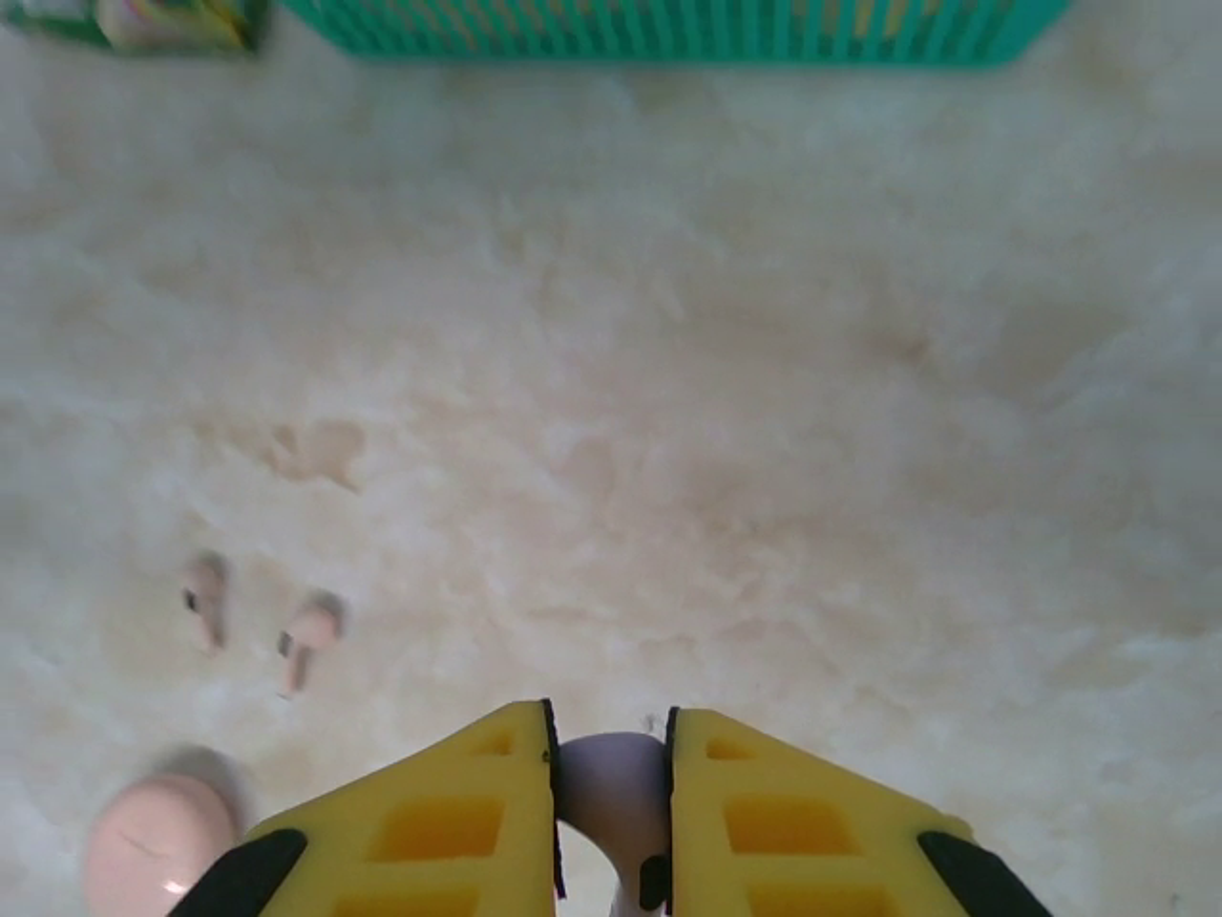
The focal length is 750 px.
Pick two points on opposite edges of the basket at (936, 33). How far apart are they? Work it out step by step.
Real size ~ 27.1 cm
Edges: (321, 33), (1037, 33)
Size in the image = 1037 - 321 = 716 px
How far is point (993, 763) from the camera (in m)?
0.224
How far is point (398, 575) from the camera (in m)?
0.270
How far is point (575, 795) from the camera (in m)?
0.086
